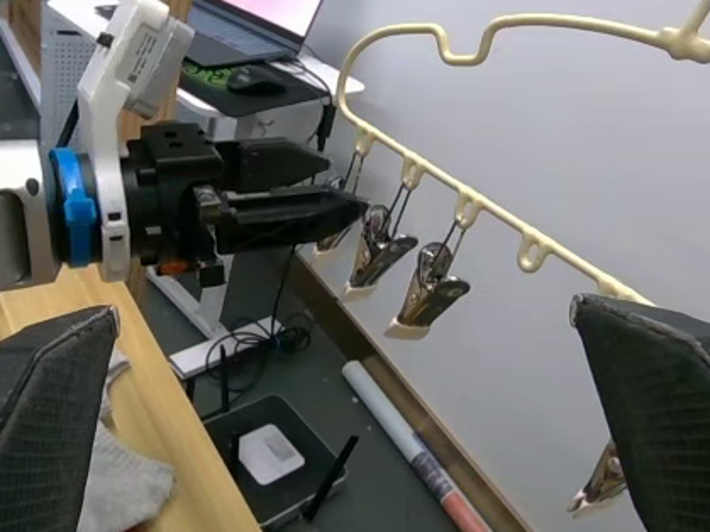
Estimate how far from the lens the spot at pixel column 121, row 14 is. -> Approximately 26.1 centimetres
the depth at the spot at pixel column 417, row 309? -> Approximately 32.9 centimetres
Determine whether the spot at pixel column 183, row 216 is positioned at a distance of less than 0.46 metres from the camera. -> Yes
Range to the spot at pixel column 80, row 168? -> Approximately 26.5 centimetres
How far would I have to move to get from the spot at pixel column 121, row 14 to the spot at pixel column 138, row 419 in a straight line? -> Approximately 29.9 centimetres
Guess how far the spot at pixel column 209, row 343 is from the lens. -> Approximately 133.2 centimetres
